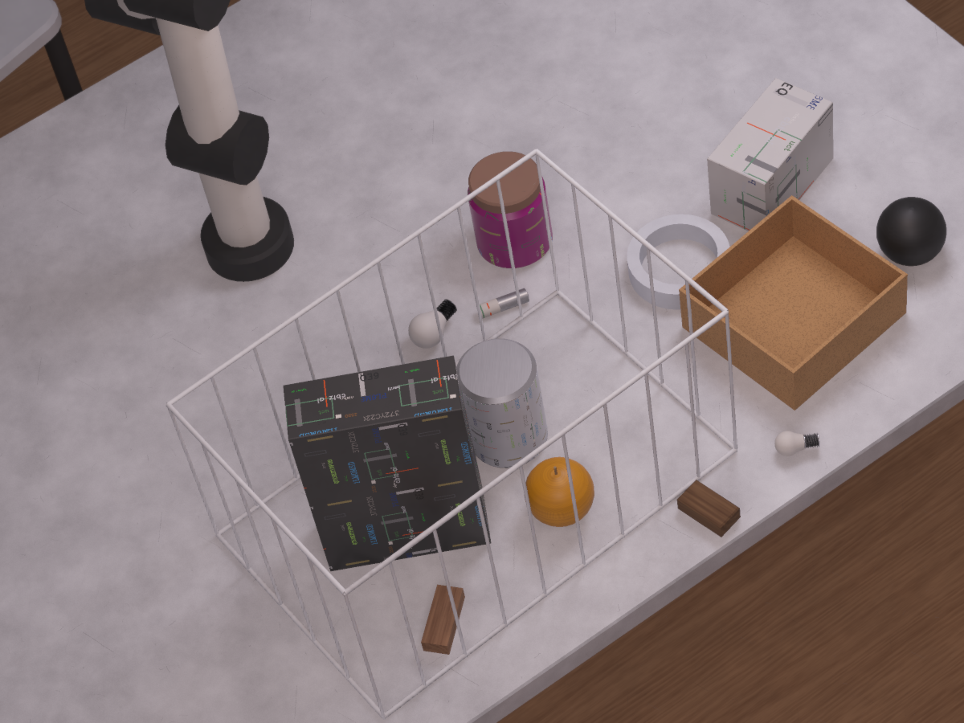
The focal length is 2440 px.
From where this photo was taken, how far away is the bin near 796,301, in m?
2.35 meters.

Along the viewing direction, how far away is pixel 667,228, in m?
2.40 meters.

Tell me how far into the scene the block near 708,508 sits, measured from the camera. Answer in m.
2.20 meters.

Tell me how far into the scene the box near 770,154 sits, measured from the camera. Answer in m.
2.36 meters.

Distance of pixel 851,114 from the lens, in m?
2.49 meters.

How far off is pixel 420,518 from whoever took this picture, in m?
2.18 meters.

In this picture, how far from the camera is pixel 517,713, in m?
3.06 meters.

